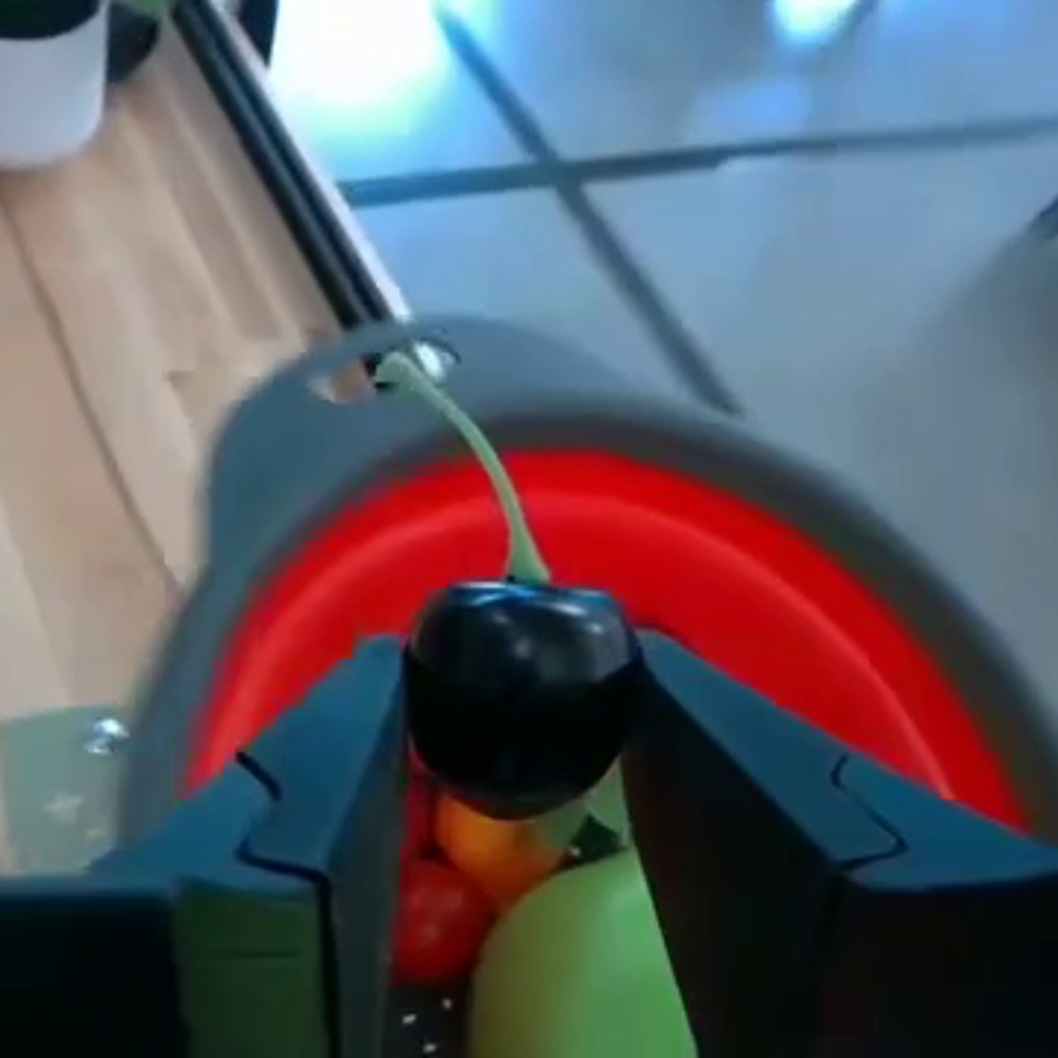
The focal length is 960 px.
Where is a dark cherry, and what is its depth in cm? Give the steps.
Location: (521, 659)
Edges: (523, 583), (523, 815)
Apparent span = 815 − 583 = 232 px
True span ≈ 2.4 cm
Distance from the camera = focal length × true span ÷ apparent span = 960 × 2.4 ÷ 232 = 9.9 cm
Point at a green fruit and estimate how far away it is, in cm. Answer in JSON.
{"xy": [574, 983], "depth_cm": 16.2}
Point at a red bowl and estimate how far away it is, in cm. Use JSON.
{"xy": [718, 574], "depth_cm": 24.1}
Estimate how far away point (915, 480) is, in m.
1.847
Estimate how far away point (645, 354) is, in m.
1.814
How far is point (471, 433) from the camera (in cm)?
20.1
